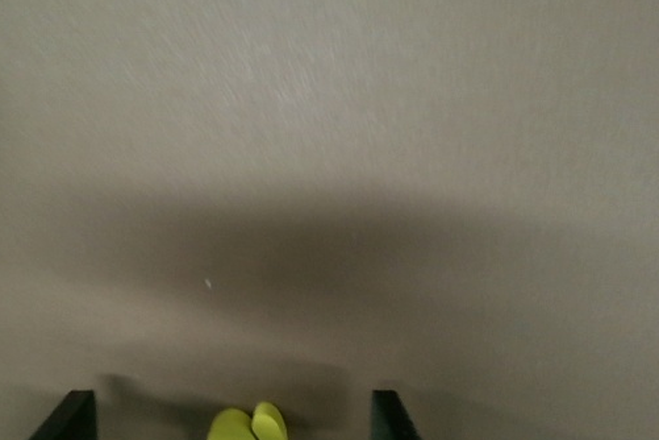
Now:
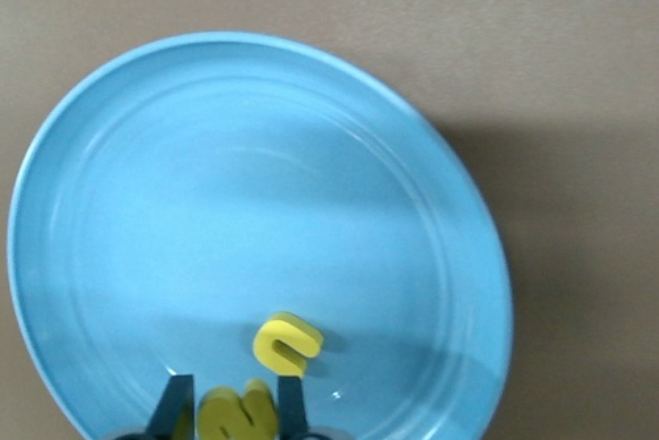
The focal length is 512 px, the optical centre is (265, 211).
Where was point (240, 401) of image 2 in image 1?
moved
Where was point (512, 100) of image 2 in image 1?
out of view
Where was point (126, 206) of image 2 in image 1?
out of view
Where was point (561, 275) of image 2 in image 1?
out of view
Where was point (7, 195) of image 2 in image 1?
out of view
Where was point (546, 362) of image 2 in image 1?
out of view
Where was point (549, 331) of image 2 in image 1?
out of view
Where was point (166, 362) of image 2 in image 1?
out of view
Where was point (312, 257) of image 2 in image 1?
out of view
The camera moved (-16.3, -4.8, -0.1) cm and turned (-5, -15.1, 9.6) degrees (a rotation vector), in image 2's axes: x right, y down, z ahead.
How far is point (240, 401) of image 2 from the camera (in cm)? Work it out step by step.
In image 1: it moved, so can't triangulate
Depth by eye ≈ 15.1 cm
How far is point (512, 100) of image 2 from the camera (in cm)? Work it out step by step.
In image 1: out of view, so can't triangulate
Depth by eye ≈ 16.7 cm
